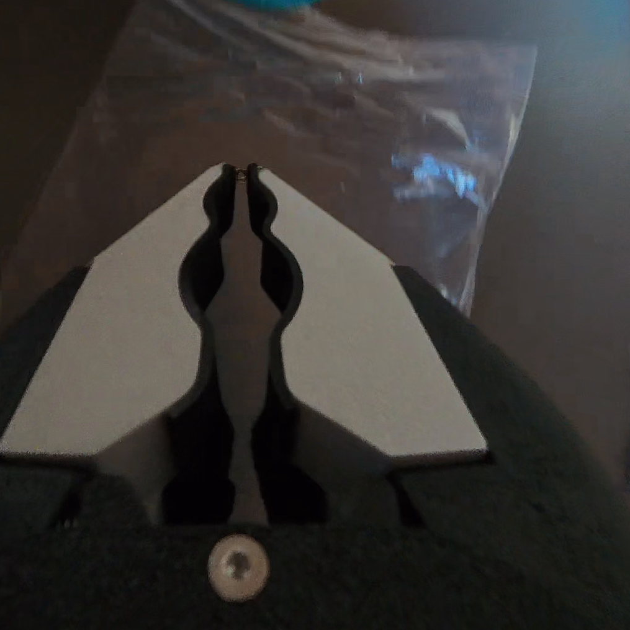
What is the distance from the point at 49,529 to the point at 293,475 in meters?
0.143

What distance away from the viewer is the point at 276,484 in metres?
0.194

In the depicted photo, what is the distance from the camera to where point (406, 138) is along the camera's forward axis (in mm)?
221

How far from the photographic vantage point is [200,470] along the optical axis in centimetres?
18.6

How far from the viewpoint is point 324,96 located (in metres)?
0.212

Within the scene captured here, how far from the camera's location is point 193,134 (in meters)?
0.193

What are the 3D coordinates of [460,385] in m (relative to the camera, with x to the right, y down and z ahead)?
(0.020, 0.009, 0.079)

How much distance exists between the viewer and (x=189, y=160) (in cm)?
19.2

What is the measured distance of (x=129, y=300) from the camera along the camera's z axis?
84mm

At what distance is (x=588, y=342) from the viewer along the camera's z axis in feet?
0.786

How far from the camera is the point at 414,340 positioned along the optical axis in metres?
0.085

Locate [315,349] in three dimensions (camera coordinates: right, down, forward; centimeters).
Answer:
(-0.1, 0.5, 8.1)

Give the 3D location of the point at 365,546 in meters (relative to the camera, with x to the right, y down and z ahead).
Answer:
(0.004, 0.023, 0.058)
